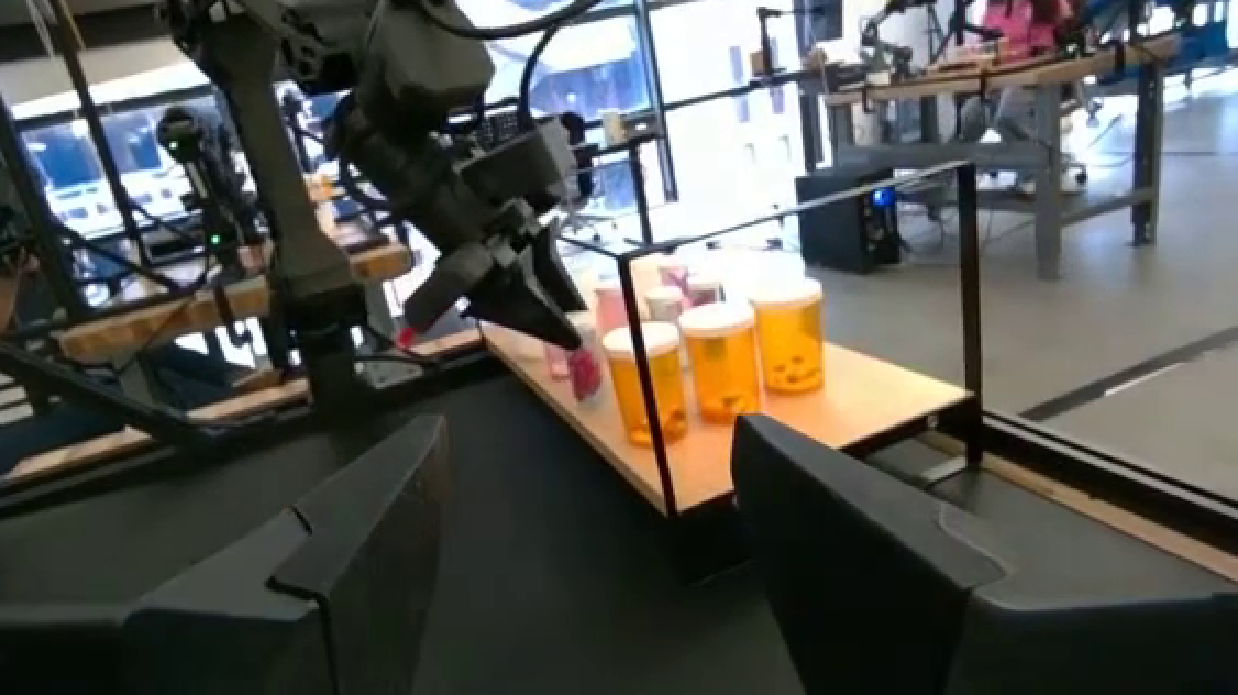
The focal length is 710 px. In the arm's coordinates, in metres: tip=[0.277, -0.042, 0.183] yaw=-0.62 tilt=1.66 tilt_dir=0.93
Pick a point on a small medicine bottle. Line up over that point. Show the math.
Small medicine bottle: pixel (715, 324)
Spot straight below the gripper: below the picture
Error right in the picture ≈ 0.081 m
Error up in the picture ≈ 0.313 m
Picture right, in the arm's axes = (cos(yaw), sin(yaw)) = (cos(-0.62), sin(-0.62)) = (0.814, -0.581)
Picture up, in the arm's axes = (-sin(yaw), cos(yaw)) = (0.581, 0.814)
Move = error right × picture right + error up × picture up = 0.081 × (0.814, -0.581) + 0.313 × (0.581, 0.814) = (0.248, 0.208) m
New position = tip + move = (0.277, -0.042) + (0.248, 0.208) = (0.525, 0.166) m
Length of the move = √(0.248² + 0.208²) = 0.324 m
Lined up already (within 0.02 m)? 0.324 ≥ 0.02, so no
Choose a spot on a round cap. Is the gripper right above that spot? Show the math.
Round cap: pixel (794, 293)
Spot straight below the gripper: below the picture
Error right in the picture ≈ 0.137 m
Error up in the picture ≈ 0.336 m
Picture right, in the arm's axes = (cos(yaw), sin(yaw)) = (cos(-0.62), sin(-0.62)) = (0.814, -0.581)
Picture up, in the arm's axes = (-sin(yaw), cos(yaw)) = (0.581, 0.814)
Move = error right × picture right + error up × picture up = 0.137 × (0.814, -0.581) + 0.336 × (0.581, 0.814) = (0.307, 0.194) m
New position = tip + move = (0.277, -0.042) + (0.307, 0.194) = (0.584, 0.152) m
Length of the move = √(0.307² + 0.194²) = 0.363 m
Lined up (within 0.02 m)? 0.363 ≥ 0.02, so no
